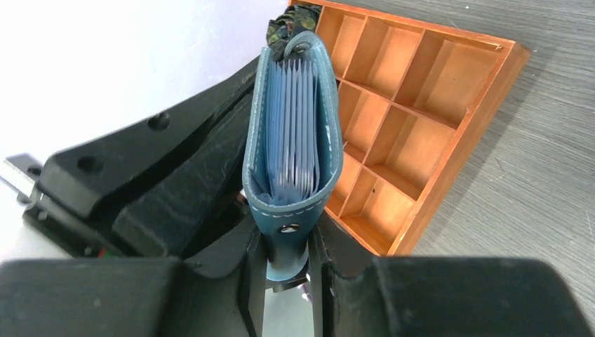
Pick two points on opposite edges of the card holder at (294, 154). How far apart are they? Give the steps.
Physical size ≈ 3.0 cm
Opposite edges: (246, 149), (342, 163)
Apparent size = √((342 - 246)² + (163 - 149)²) = 97 px
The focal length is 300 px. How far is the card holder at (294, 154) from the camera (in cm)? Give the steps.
Depth = focal length × physical size / apparent size = 300 × 3.0 / 97 = 9.3 cm
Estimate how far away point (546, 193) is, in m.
0.278
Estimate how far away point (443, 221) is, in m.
0.353
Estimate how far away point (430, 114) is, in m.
0.348
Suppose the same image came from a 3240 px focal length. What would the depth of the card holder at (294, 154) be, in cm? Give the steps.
Depth = focal length × physical size / apparent size = 3240 × 3.0 / 97 = 100.2 cm
